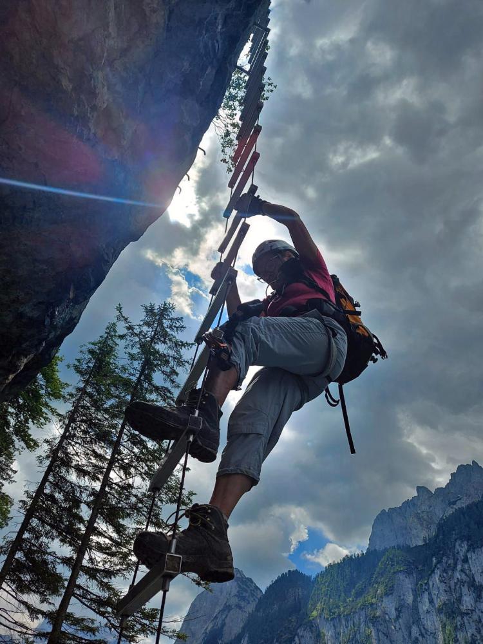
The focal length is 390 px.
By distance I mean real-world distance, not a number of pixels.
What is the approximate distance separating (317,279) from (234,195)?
72.4 inches

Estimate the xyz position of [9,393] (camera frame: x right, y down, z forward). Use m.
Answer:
(-3.62, 1.12, 6.13)

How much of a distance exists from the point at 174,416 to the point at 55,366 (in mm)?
13705

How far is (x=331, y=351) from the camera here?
3.49 m

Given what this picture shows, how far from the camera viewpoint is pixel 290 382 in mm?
3662

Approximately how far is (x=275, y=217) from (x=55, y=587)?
13.2 metres

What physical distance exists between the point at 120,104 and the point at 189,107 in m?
1.57

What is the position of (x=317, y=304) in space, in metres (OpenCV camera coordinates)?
(0.72, -0.16, 3.75)

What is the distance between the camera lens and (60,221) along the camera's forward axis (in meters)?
5.03

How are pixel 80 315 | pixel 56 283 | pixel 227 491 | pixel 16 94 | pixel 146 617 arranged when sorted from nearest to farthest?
1. pixel 227 491
2. pixel 16 94
3. pixel 56 283
4. pixel 80 315
5. pixel 146 617

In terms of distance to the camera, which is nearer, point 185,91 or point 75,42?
point 75,42

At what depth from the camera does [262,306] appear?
3275 millimetres

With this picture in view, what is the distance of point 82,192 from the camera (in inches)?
202

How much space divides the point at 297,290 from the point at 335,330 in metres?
0.64

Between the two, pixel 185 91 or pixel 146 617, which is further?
pixel 146 617

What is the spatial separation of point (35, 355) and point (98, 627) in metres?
10.4

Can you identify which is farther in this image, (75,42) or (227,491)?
(75,42)

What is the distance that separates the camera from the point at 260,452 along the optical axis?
9.98 ft

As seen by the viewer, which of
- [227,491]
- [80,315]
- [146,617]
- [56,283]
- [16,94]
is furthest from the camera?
[146,617]

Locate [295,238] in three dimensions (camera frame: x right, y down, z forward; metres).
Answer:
(0.59, -0.90, 4.23)

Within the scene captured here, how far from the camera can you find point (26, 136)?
14.1 ft

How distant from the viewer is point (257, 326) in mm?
3184

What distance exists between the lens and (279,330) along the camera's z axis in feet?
10.8
